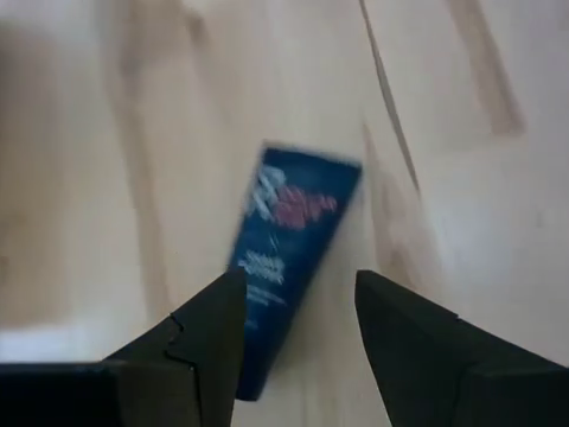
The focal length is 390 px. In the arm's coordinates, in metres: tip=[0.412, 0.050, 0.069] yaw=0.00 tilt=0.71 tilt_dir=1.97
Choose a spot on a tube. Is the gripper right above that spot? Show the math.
Tube: pixel (288, 259)
Going straight down, the gripper lands at: (332, 298)
Offset right in the picture ≈ -0.013 m
Offset up in the picture ≈ 0.013 m
Picture right, in the arm's axes = (cos(yaw), sin(yaw)) = (cos(0.00), sin(0.00)) = (1.000, 0.000)
Picture up, in the arm's axes = (-sin(yaw), cos(yaw)) = (0.000, 1.000)
Move = offset right · picture right + offset up · picture up = -0.013 · (1.000, 0.000) + 0.013 · (0.000, 1.000) = (-0.013, 0.013) m
Target = tip + move = (0.412, 0.050) + (-0.013, 0.013) = (0.399, 0.063) m
Length of the move = √((-0.013)² + 0.013²) = 0.018 m
Lined up (within 0.02 m)? 0.018 < 0.02, so yes
